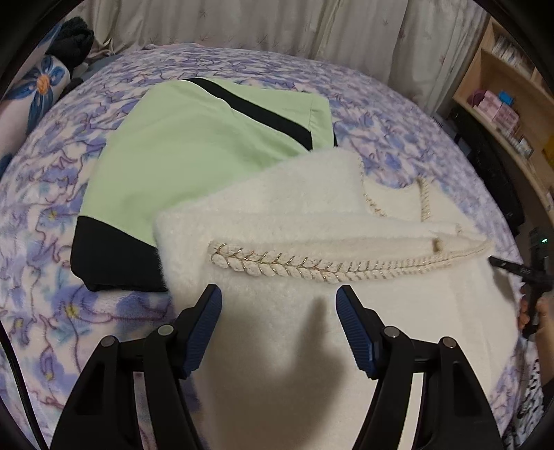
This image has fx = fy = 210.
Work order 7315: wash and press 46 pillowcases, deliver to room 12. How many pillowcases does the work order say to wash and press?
46 pillowcases

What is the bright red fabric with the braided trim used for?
The fabric with the braided trim is cream or white, not bright red.

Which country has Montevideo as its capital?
Montevideo is the capital of Uruguay.

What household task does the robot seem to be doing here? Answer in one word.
Folding

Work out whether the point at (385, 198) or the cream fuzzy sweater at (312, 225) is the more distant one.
the point at (385, 198)

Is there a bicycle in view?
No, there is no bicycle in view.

